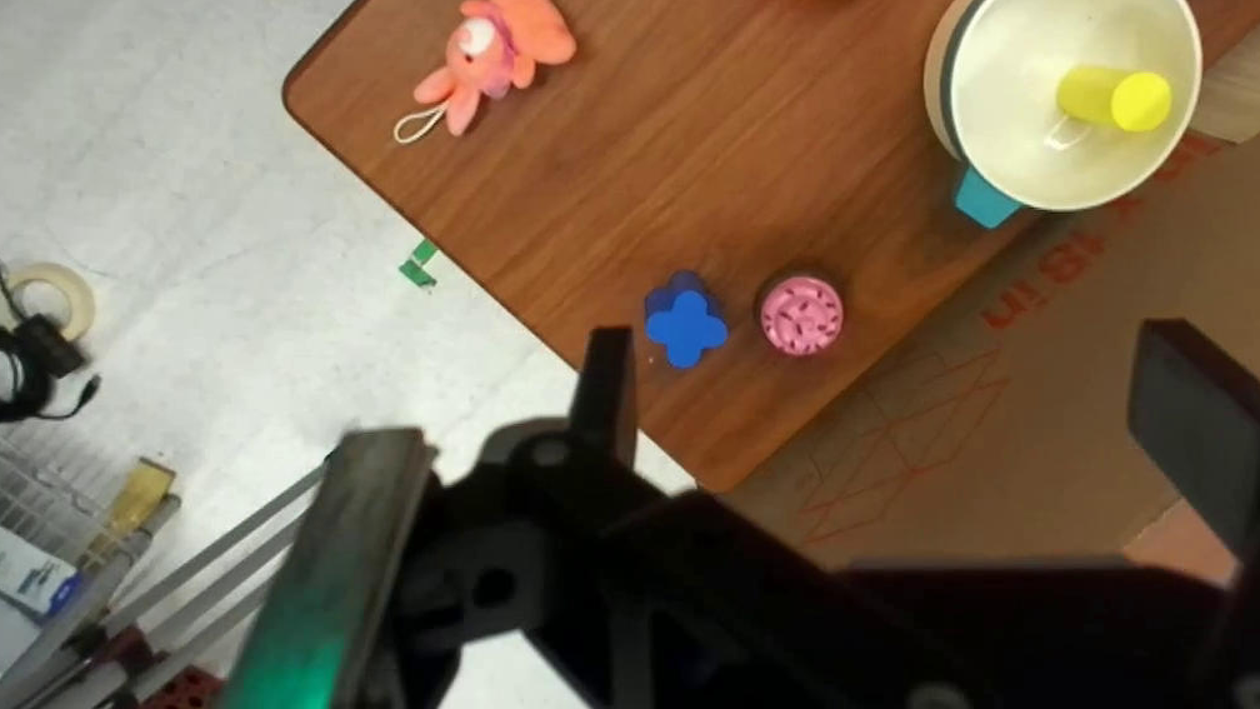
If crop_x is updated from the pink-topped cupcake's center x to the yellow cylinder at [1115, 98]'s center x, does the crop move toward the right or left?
right
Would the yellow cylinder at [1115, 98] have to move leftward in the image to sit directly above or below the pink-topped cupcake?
yes
